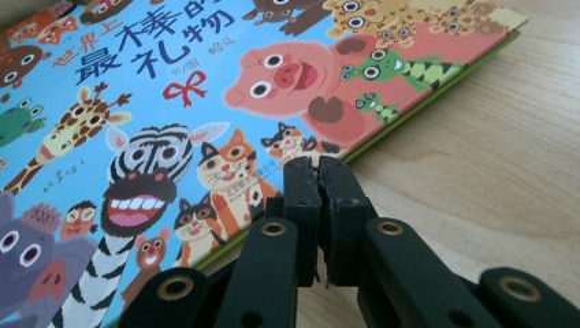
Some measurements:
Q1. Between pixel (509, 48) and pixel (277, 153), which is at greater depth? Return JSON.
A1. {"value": "pixel (509, 48)"}

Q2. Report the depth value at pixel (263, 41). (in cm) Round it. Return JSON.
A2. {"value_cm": 16}

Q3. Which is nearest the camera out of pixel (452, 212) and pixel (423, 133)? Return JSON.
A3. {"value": "pixel (452, 212)"}

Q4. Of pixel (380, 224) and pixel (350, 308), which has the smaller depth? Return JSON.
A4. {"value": "pixel (380, 224)"}

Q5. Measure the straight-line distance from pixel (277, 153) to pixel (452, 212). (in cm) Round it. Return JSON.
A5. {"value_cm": 7}

